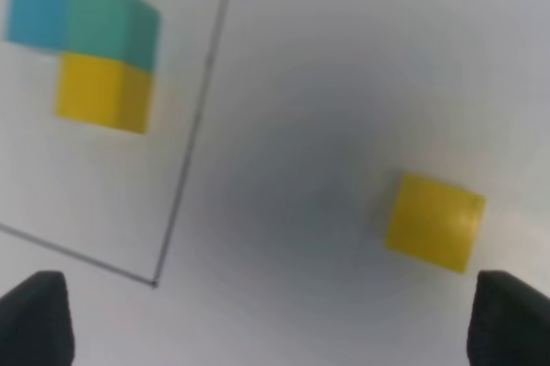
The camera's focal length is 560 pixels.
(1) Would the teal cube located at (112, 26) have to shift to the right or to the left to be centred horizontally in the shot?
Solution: Right
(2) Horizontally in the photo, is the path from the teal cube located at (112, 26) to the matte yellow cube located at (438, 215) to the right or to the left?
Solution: Right
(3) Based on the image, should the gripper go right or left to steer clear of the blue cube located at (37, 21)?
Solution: Right
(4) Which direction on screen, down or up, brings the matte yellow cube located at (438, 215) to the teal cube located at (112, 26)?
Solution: Up
